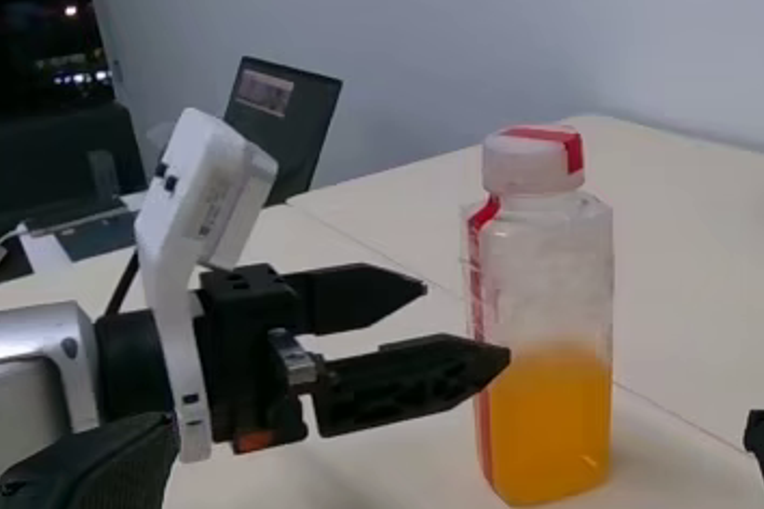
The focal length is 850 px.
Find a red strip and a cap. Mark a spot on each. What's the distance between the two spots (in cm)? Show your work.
Red strip: pixel (486, 212), depth ≈ 33.5 cm
Cap: pixel (529, 162), depth ≈ 32.2 cm
Offset across the image ≈ 2.2 cm
Depth offset = 33.5 − 32.2 = 1.3 cm
Total distance = √(offset across the image² + depth offset²) = √(2.2² + 1.3²) = 2.6 cm
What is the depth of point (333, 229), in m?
0.72
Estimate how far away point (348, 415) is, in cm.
28.3
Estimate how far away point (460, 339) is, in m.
0.29
